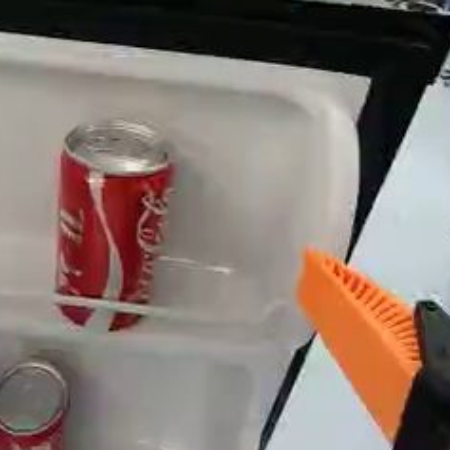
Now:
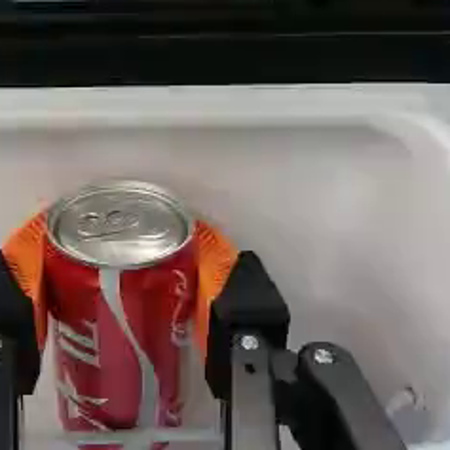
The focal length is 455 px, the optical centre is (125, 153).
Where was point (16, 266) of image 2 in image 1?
moved
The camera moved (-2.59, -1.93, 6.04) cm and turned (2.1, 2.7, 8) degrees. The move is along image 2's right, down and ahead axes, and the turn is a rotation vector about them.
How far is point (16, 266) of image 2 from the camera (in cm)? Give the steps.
In image 1: it moved, so can't triangulate
Estimated depth: about 14.1 cm
